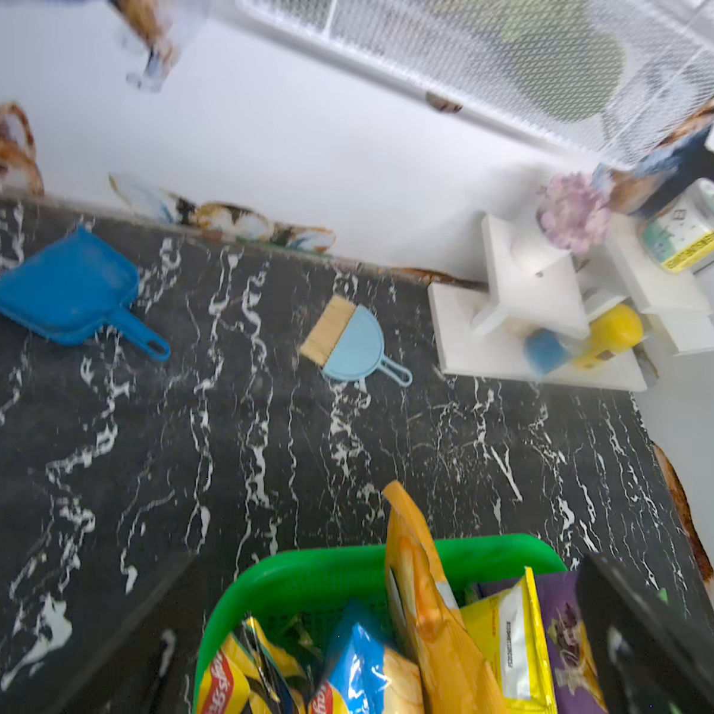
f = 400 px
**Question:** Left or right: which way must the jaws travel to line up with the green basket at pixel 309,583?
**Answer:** left

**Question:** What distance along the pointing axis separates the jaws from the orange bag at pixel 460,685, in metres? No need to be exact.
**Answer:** about 0.06 m

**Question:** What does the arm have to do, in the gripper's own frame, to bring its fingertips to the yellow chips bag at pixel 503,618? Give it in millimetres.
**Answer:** right by 79 mm; down by 203 mm; forward by 111 mm

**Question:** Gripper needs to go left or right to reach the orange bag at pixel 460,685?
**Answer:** right

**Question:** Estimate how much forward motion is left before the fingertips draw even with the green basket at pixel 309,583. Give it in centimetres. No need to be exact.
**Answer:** about 17 cm

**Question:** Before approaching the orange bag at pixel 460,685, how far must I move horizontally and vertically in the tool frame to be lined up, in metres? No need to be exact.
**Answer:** right by 0.04 m; down by 0.18 m

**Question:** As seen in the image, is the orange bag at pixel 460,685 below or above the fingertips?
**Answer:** below

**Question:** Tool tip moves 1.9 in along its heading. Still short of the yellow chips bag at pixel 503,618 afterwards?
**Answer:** yes

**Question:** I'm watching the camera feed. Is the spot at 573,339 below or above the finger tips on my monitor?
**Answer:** above

